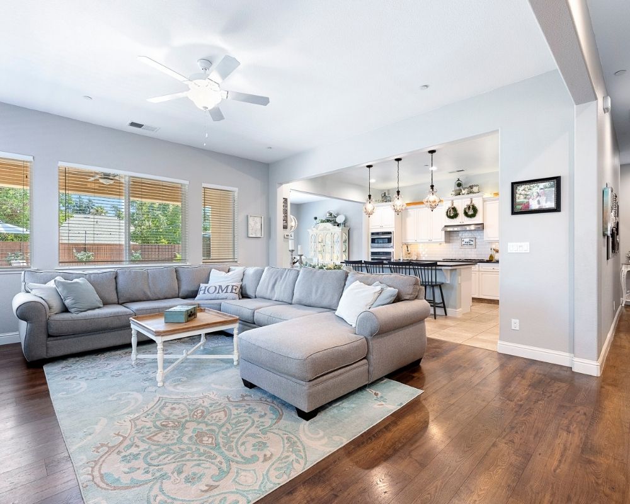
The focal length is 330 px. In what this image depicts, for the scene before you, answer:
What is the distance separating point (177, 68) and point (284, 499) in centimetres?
355

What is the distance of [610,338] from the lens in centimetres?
391

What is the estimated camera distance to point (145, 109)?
4035 millimetres

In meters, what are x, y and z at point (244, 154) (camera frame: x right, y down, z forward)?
(-1.29, -1.77, 5.94)

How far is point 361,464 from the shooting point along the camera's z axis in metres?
1.72

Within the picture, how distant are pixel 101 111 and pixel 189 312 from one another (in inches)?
115

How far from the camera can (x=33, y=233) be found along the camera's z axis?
13.4 feet

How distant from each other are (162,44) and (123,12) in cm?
39

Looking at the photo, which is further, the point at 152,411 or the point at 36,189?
the point at 36,189

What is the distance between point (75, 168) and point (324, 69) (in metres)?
3.64

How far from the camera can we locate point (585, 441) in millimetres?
1920

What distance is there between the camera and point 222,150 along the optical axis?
5734 mm

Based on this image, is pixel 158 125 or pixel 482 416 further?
pixel 158 125

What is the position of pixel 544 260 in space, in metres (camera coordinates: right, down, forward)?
(2.29, 0.08, 3.24)

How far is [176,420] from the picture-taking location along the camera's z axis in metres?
2.16

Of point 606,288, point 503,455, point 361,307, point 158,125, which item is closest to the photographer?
point 503,455

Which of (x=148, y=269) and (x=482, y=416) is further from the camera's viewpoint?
(x=148, y=269)

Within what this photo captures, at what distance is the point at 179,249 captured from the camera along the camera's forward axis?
5.43 meters

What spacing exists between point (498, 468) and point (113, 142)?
5.57 m

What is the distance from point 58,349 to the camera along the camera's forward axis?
3283 millimetres

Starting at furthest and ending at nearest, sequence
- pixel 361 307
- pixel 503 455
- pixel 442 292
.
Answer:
pixel 442 292 → pixel 361 307 → pixel 503 455

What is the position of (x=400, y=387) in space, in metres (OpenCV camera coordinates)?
(0.70, 1.11, 2.67)

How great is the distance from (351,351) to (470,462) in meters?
0.95
